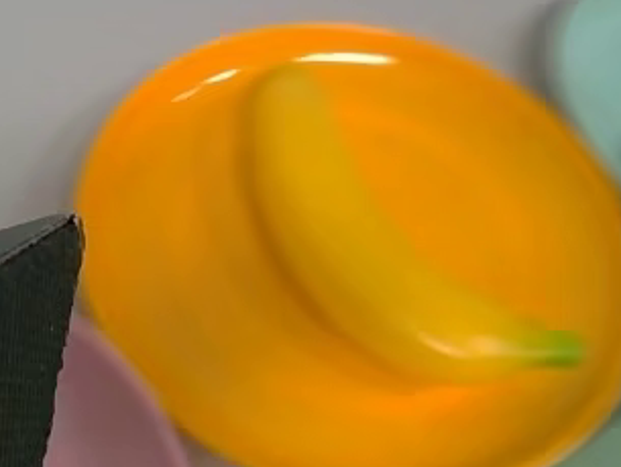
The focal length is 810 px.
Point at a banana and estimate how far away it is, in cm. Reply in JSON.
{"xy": [428, 325], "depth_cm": 24.5}
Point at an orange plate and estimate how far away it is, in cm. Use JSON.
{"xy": [491, 186], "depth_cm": 30.6}
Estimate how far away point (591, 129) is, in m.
0.32
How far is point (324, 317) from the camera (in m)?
0.26
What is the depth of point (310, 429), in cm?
23.0
